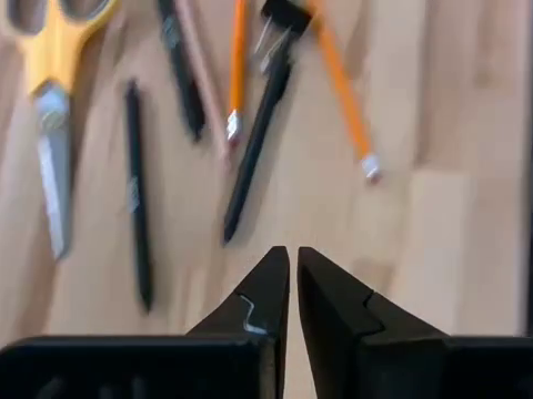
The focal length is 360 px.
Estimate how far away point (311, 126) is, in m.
0.25
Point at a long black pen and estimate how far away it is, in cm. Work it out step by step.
Position in the image: (280, 71)
Endpoints: (227, 242), (291, 34)
Apparent size = √((291 − 227)² + (242 − 34)²) = 218 px
Real size ≈ 15.4 cm
Depth = focal length × real size / apparent size = 360 × 15.4 / 218 = 25.4 cm
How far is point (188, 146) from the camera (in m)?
0.24
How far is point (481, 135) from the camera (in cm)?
27.5
